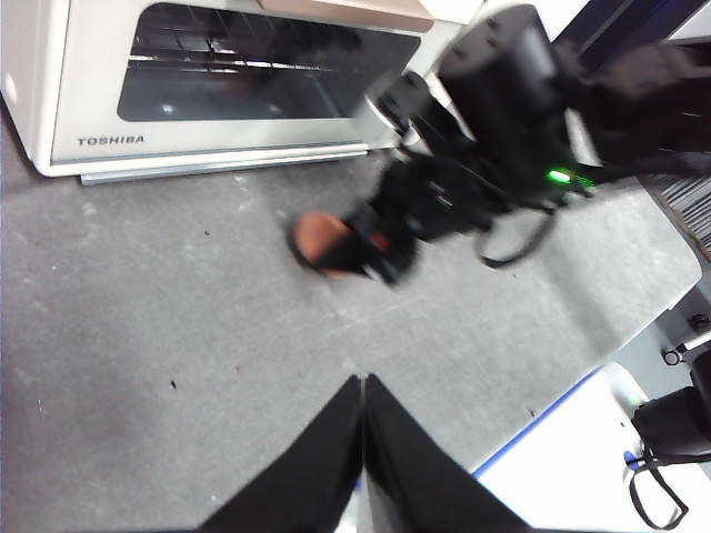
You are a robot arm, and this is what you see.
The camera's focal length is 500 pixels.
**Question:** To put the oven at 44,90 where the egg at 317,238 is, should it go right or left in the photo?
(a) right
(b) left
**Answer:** a

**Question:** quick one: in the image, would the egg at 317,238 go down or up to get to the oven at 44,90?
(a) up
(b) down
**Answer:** a

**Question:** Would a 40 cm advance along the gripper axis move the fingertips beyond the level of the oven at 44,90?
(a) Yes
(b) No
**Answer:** a

